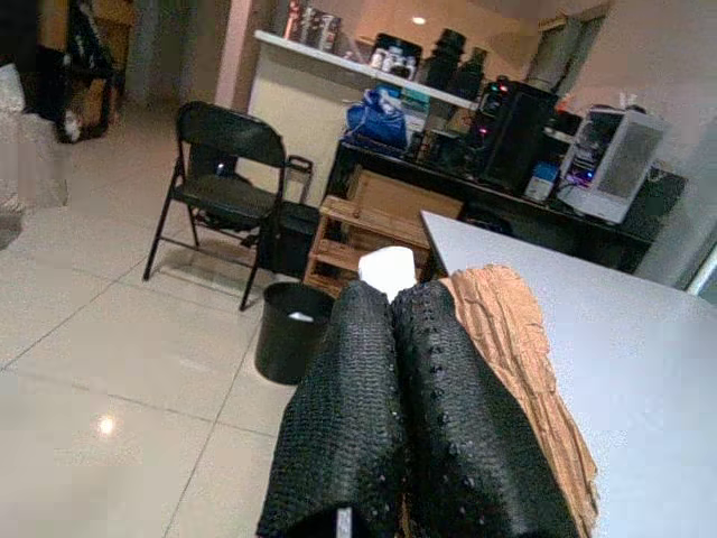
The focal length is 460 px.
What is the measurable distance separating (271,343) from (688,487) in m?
1.09

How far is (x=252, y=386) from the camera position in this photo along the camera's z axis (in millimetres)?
1329

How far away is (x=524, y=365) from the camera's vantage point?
0.10m

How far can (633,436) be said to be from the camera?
1.346 feet

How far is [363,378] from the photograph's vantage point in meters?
0.07

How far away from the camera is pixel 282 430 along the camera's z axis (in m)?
0.07

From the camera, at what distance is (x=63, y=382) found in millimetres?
1135

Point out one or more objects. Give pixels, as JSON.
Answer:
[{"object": "small white scrap", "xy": [387, 268]}]

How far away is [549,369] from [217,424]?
1.18 m

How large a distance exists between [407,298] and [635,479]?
1.178ft

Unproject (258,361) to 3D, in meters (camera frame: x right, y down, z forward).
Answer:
(-0.301, 0.299, 1.385)

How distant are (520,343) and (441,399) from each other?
4.9 centimetres

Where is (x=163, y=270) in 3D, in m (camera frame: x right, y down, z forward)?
(-0.749, 0.030, 1.760)

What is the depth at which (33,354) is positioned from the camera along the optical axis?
1.18 m

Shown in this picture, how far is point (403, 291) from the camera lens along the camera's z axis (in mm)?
110
